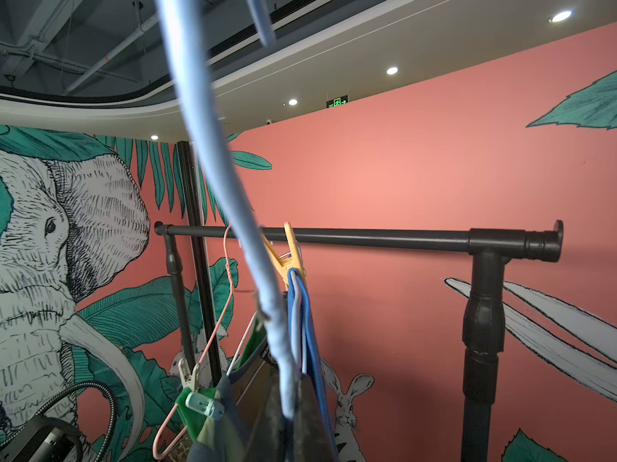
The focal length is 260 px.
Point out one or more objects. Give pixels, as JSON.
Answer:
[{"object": "light blue wire hanger", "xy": [231, 207]}]

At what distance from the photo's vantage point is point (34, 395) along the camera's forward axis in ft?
1.753

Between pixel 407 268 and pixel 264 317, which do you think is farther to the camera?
pixel 407 268

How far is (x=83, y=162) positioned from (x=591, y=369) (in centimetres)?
114.3

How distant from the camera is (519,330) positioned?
0.539m

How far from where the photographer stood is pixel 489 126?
52.0 cm

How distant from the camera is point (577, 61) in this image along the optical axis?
46.1 cm

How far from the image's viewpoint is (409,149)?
0.586 meters

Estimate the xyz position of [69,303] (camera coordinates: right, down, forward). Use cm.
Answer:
(-59.9, 17.0, 59.1)

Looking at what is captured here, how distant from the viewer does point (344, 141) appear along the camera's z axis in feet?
2.130

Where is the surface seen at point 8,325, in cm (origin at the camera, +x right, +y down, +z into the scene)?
(-65.1, 19.0, 49.8)

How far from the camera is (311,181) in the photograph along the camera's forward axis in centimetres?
70.4

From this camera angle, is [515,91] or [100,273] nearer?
[515,91]

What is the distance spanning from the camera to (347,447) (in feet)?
2.486

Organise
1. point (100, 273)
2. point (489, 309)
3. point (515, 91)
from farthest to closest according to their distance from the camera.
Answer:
point (100, 273) > point (515, 91) > point (489, 309)

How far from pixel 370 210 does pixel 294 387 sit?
590mm

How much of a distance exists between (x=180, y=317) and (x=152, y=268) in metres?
0.284

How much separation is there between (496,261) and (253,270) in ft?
0.811
